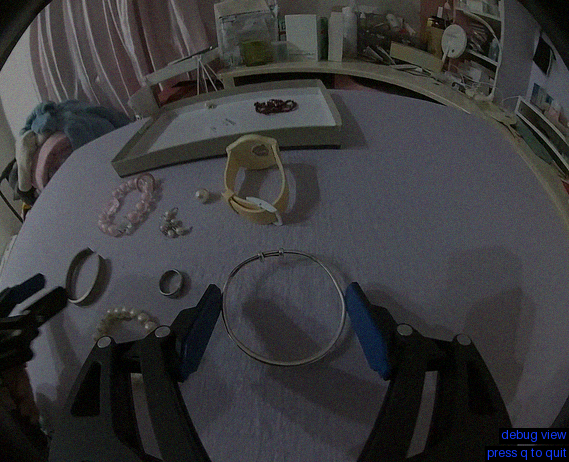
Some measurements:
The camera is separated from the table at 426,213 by 159mm.
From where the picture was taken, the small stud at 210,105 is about 327mm away.
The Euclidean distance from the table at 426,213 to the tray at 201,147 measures 230mm.
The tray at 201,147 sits 213mm from the camera.
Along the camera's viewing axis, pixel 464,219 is 151mm out.
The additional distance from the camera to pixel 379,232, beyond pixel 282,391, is 55mm.
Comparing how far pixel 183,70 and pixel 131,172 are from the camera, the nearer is pixel 131,172.
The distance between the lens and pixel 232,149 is 179mm.
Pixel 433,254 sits 137mm from the camera.
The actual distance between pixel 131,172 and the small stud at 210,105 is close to 187mm.
